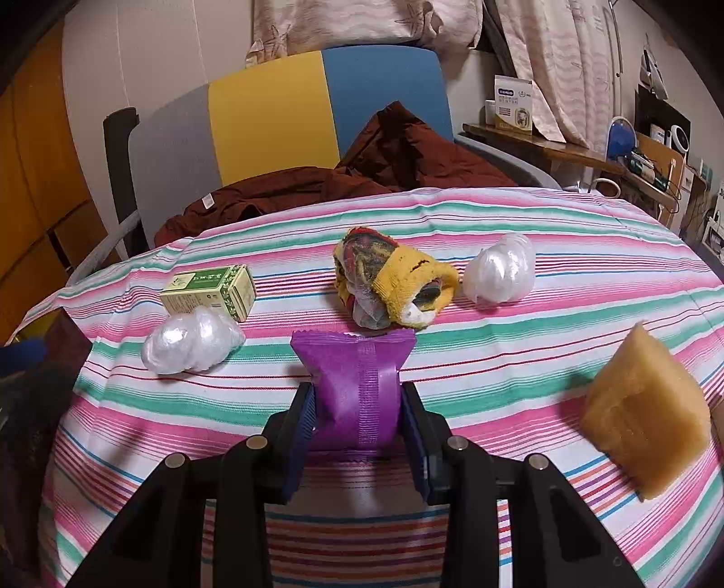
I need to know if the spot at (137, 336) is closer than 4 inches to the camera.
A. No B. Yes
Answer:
A
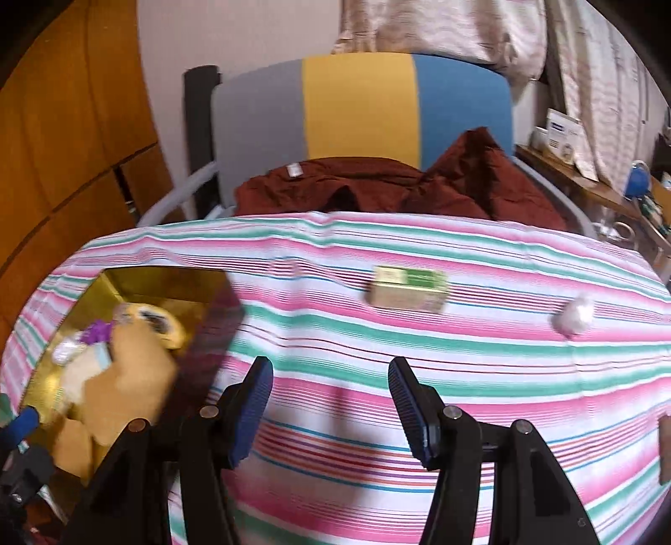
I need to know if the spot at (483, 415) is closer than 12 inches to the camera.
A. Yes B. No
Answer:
A
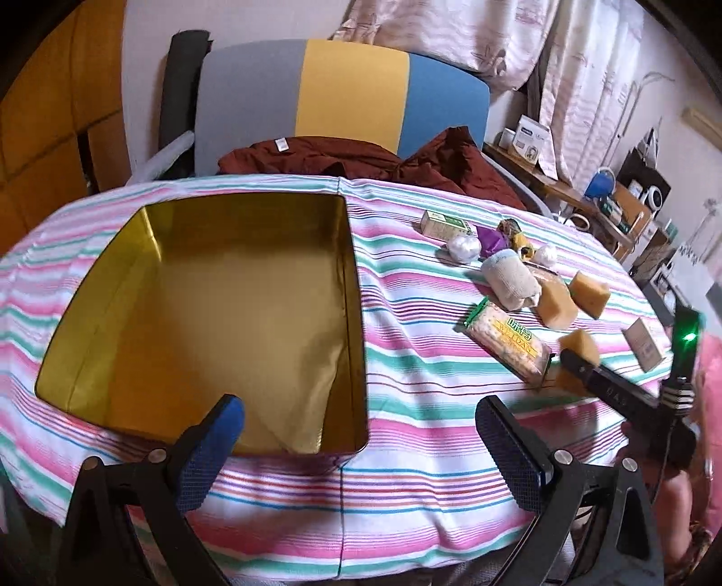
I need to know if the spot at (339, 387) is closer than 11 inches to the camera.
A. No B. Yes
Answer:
B
